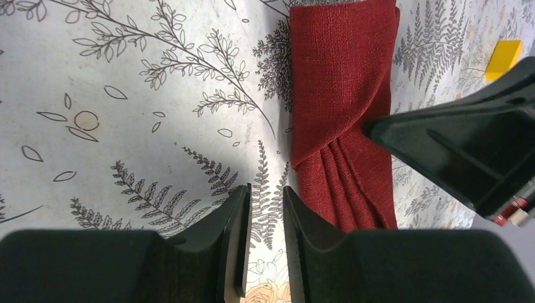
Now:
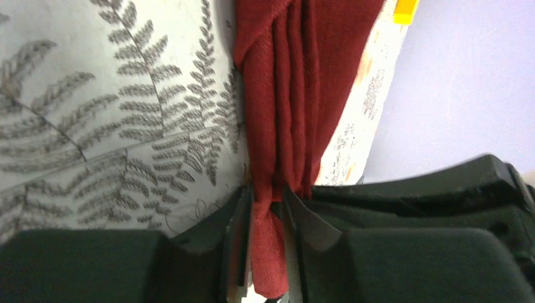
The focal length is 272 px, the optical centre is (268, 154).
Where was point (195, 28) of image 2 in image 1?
[255, 162]
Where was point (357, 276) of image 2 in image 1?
on the gripper
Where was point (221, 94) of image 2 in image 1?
[275, 192]
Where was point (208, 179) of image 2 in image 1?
[266, 246]
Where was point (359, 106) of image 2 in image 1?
hidden
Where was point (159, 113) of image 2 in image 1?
hidden
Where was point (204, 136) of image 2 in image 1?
[262, 219]
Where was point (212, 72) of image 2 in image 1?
[267, 181]
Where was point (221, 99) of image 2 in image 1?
[274, 195]
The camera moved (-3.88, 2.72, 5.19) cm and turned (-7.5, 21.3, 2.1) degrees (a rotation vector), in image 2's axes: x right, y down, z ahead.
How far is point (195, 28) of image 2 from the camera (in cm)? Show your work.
Same point in image 1: (255, 162)
Lens distortion: small
With the camera's turn undone = (255, 162) rotated by (7.5, -21.3, -2.1) degrees = (146, 127)
Shift in y = 127 − 28 = 99 px
Pixels from centre = 127 − 154 = -27 px
Depth = (focal length × move down − pixels from centre × move ahead) ÷ shift = (272 × 2.72 − (-27) × 5.19) ÷ 99 = (739.84 − (-140.13)) ÷ 99 = 879.97 ÷ 99 = 8.9 cm
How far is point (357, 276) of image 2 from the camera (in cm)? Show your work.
Same point in image 1: it moves with the camera, so can't triangulate
Depth ≈ 3.7 cm
